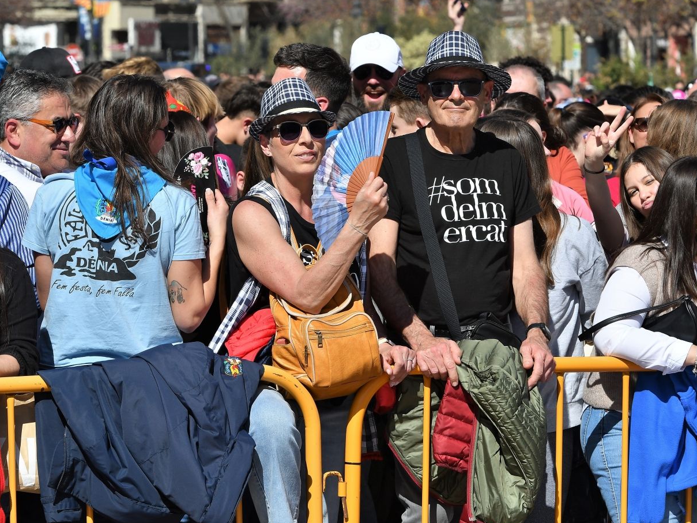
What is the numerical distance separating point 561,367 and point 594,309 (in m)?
1.58

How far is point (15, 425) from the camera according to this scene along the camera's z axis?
6827 millimetres

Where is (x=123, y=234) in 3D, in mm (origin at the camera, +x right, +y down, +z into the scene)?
(-833, -100, 6977)

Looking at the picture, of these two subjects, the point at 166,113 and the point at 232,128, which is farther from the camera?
the point at 232,128

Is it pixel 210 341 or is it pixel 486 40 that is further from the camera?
pixel 486 40

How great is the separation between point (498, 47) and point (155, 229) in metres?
47.4

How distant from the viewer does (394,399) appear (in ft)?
24.3

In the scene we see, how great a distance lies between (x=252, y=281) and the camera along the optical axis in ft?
24.1

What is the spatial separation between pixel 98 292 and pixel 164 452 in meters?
0.76

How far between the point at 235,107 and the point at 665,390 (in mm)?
7167

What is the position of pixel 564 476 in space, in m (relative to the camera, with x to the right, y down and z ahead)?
(0.94, 0.94, 8.24)

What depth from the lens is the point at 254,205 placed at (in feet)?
23.9

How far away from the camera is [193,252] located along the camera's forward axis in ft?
23.5

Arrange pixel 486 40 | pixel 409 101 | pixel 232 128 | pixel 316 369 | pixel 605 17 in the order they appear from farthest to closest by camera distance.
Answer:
pixel 605 17 → pixel 486 40 → pixel 232 128 → pixel 409 101 → pixel 316 369

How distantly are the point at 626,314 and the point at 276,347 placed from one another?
4.68ft

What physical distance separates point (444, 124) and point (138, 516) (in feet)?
7.27

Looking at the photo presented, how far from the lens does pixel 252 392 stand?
6.83 m

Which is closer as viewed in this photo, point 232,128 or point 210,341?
point 210,341

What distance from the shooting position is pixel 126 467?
6534 millimetres

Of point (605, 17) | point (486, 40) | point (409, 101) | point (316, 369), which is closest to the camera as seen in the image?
point (316, 369)

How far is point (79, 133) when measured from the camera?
324 inches

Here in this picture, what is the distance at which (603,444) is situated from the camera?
25.4 feet

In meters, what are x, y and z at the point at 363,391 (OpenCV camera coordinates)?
(0.06, 0.50, 7.24)
